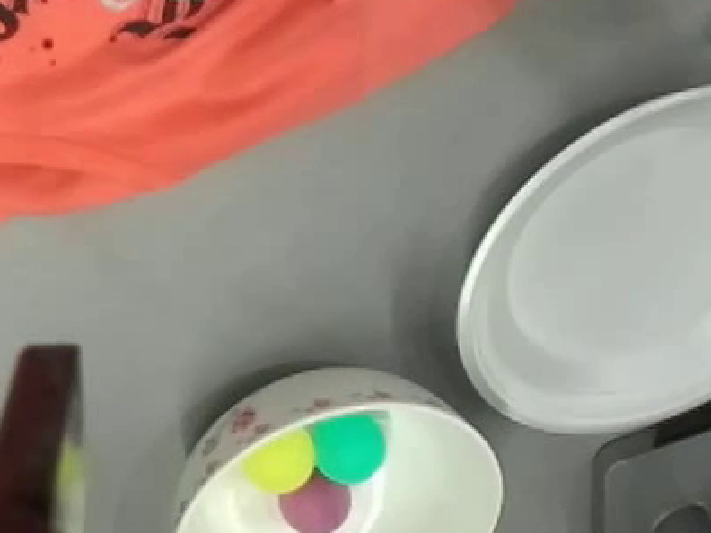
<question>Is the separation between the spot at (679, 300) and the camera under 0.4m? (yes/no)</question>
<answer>no</answer>
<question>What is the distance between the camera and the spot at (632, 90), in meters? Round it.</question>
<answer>0.68m</answer>
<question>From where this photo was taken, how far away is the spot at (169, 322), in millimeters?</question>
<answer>665mm</answer>
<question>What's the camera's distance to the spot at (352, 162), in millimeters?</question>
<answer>644mm</answer>
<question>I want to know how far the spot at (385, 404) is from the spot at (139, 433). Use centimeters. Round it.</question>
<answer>14cm</answer>
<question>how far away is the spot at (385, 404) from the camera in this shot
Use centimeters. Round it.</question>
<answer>66cm</answer>
